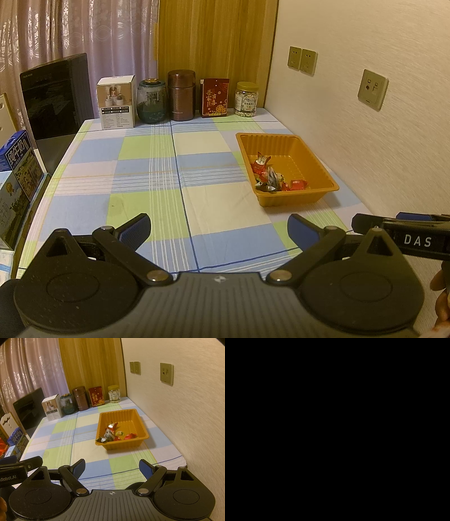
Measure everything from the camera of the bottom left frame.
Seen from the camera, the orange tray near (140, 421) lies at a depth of 48.3cm.
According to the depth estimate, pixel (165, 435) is 47.3cm from the camera.
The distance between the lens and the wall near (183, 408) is 31.0cm.
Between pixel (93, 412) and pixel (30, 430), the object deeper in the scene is pixel (30, 430).
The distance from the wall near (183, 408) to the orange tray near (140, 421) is 21.3cm.
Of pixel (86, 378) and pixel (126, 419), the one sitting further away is pixel (86, 378).
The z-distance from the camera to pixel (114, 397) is 81.2cm.
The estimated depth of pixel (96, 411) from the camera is 77.9cm.
